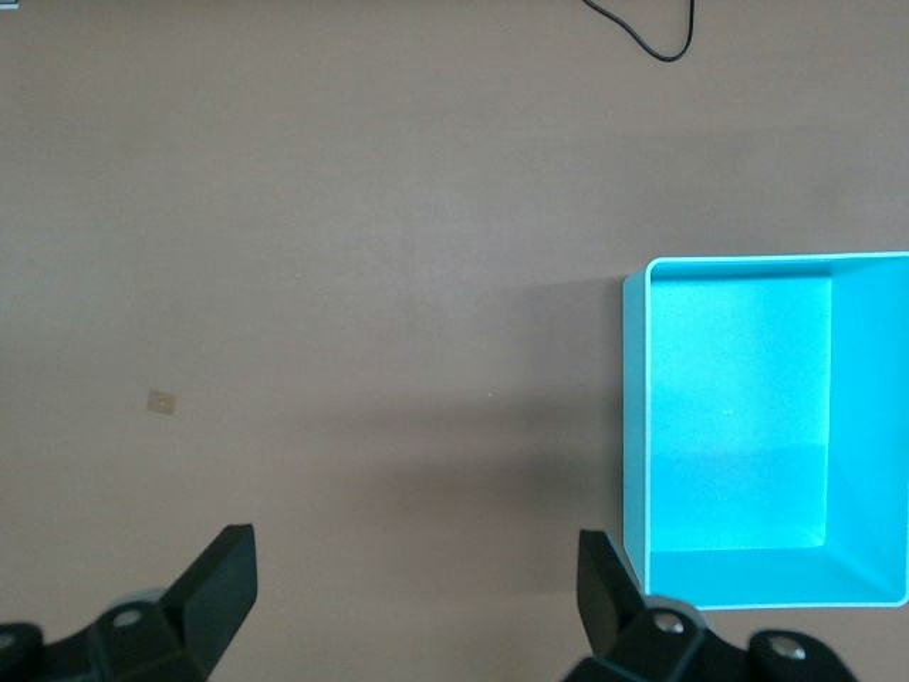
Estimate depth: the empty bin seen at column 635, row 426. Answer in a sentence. The empty bin seen at column 635, row 426 appears at a camera distance of 20.4 inches.
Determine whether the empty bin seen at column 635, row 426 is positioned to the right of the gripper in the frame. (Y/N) Y
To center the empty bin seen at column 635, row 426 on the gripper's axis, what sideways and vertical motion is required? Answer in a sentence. The alignment correction needed for the empty bin seen at column 635, row 426 in gripper coordinates is 7.2 inches right and 2.4 inches down.
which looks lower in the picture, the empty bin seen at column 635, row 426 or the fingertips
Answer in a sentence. In the picture, the fingertips appear lower than the empty bin seen at column 635, row 426.
